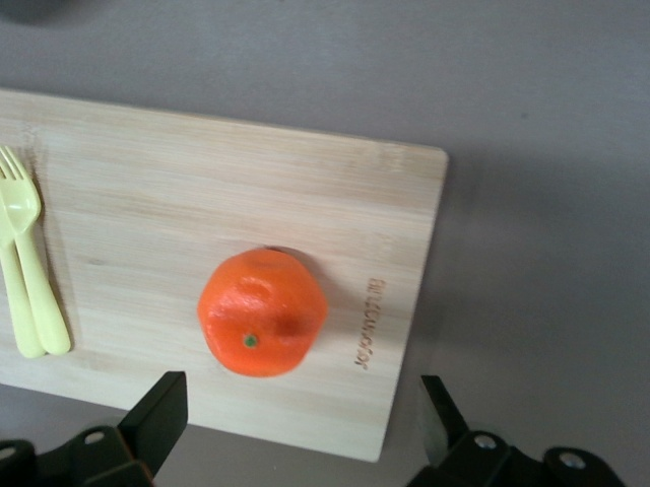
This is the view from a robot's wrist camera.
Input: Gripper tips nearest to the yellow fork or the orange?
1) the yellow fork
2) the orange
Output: 2) the orange
